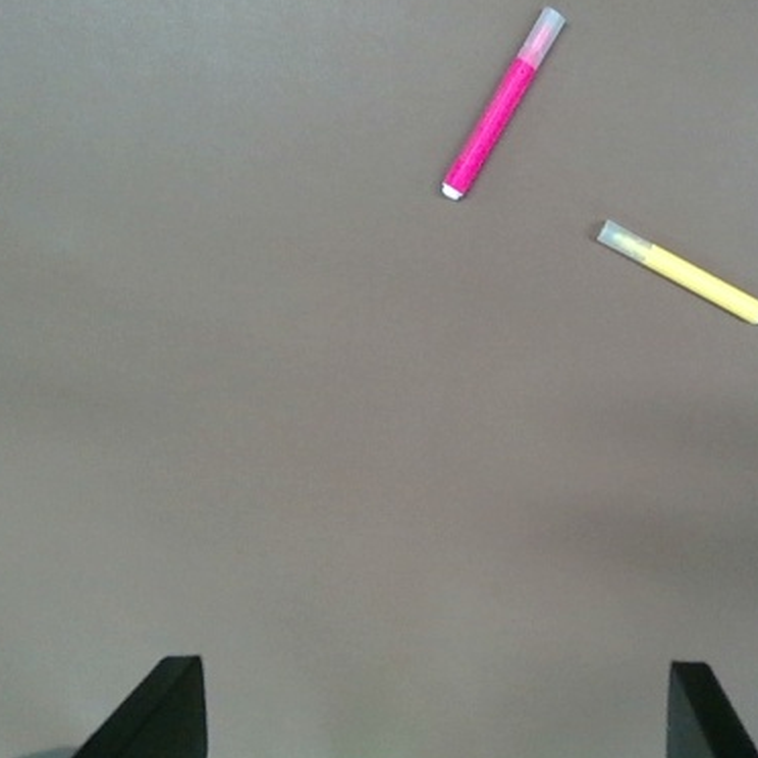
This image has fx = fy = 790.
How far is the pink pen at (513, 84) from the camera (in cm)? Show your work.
Real span ≈ 13.2 cm
Opposite edges: (449, 196), (555, 13)
Apparent span = √((555 − 449)² + (196 − 13)²) = 211 px
Distance = focal length × real span ÷ apparent span = 790 × 13.2 ÷ 211 = 49.4 cm
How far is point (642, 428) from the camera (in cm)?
58.1
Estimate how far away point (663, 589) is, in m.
0.62
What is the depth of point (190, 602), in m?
0.62
